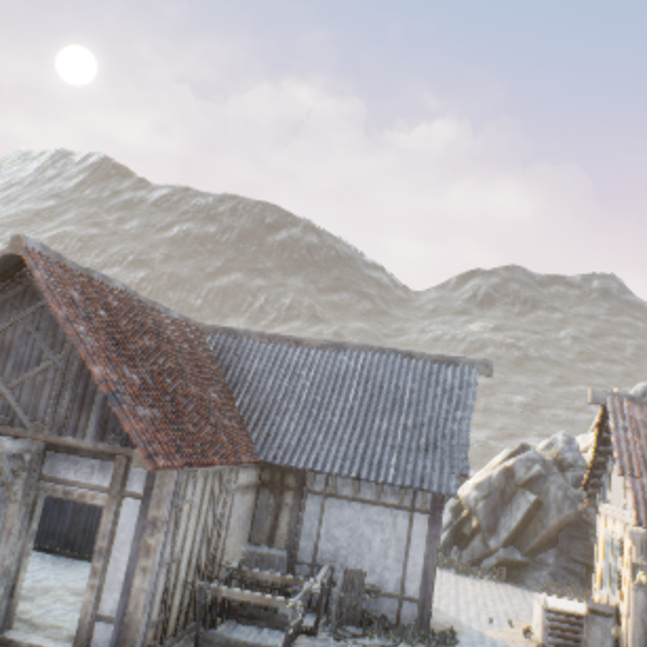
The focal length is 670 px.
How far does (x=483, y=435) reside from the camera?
6754 centimetres

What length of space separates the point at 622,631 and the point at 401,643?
5.01 meters

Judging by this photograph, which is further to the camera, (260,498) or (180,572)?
(260,498)

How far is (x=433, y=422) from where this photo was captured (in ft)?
51.0

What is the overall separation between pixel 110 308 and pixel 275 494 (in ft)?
19.2

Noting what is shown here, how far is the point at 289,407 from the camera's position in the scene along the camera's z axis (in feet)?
52.9

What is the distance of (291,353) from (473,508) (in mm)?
11007

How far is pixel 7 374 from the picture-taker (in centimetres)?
1120

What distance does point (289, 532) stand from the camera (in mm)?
15409

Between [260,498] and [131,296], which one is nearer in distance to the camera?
[131,296]

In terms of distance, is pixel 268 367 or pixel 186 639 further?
pixel 268 367

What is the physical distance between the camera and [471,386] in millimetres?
16300

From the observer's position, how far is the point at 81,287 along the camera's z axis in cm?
1199

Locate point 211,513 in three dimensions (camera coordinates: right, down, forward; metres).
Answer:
(-2.01, 3.46, 12.80)

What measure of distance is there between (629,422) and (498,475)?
29.8 feet

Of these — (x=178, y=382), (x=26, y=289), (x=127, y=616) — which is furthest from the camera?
(x=178, y=382)

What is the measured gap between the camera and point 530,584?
2192 centimetres

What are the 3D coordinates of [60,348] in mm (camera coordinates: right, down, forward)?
(-4194, 380, 11112)

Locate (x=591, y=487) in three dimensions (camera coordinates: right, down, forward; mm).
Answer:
(7372, 4471, 18469)

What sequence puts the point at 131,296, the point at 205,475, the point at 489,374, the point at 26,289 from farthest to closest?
1. the point at 489,374
2. the point at 131,296
3. the point at 205,475
4. the point at 26,289

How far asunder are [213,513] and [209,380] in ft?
11.6

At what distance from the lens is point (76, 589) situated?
1421 cm

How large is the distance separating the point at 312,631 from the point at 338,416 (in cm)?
449
